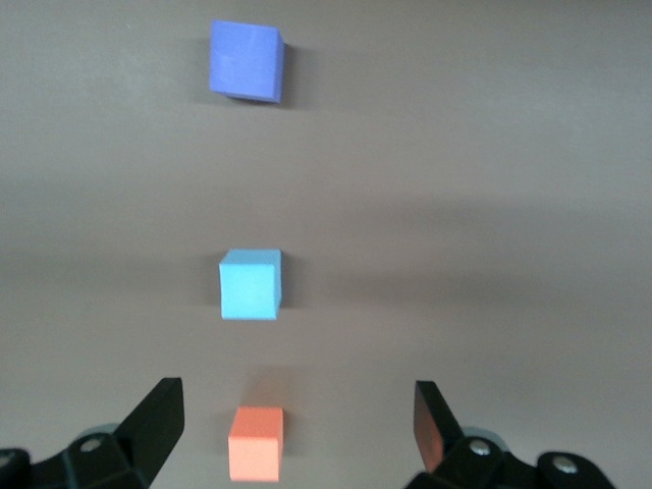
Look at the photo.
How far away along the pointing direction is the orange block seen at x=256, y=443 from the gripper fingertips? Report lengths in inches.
The orange block seen at x=256, y=443 is 11in ahead.
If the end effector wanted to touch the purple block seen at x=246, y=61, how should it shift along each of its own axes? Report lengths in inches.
Shift 2in to the left, 8in up and 9in forward.
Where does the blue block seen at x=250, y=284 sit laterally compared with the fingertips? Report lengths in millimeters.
From here, 70mm to the left.
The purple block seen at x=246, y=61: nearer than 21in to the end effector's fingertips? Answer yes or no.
yes
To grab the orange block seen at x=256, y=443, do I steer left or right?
Pretty sure it's left.
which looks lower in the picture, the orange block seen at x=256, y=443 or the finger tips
The orange block seen at x=256, y=443 is lower in the picture.
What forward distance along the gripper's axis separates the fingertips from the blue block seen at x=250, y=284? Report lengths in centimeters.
25cm in the pointing direction.
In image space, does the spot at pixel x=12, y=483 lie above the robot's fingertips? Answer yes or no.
No.
